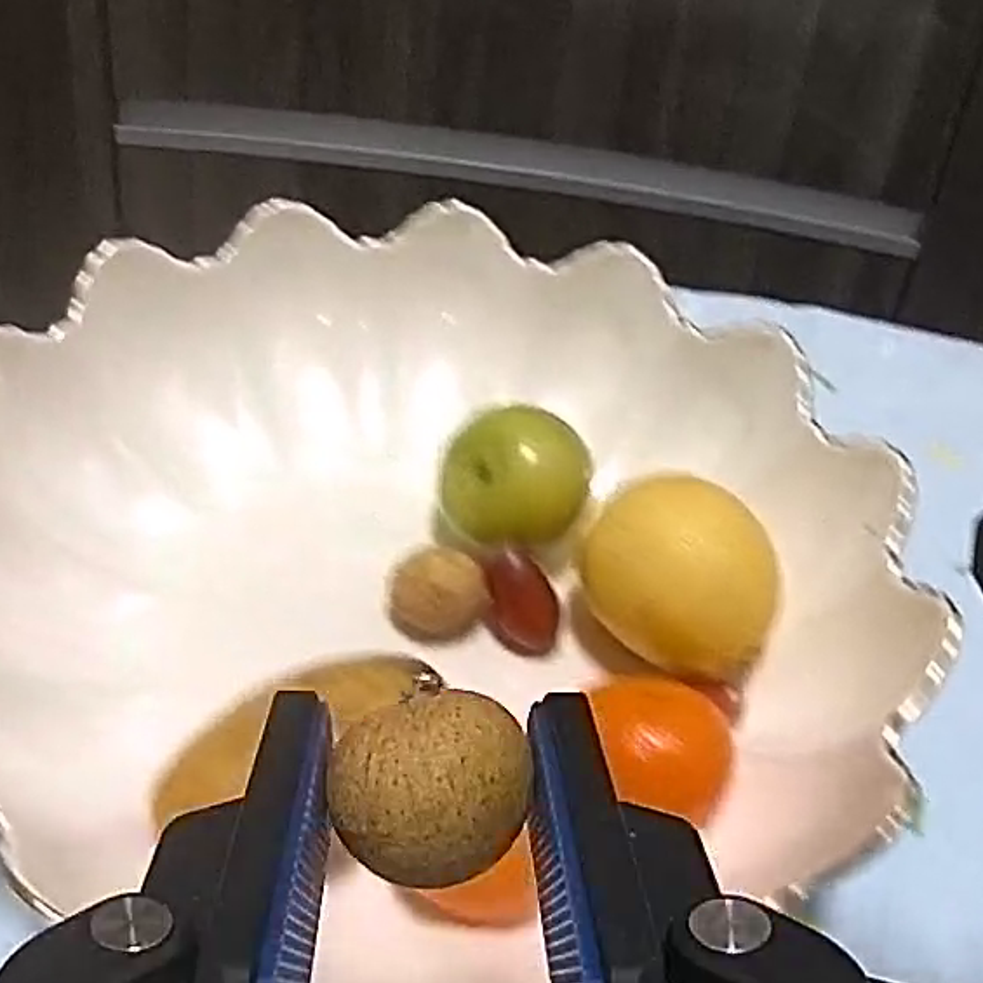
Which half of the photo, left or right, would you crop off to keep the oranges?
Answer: Left.
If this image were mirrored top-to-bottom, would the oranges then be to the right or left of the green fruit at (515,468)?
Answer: Right.
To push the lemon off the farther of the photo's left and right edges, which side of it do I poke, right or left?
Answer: Right.
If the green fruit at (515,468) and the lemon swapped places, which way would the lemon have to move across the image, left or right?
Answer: Left.
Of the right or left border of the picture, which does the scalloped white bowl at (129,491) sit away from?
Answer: Right.
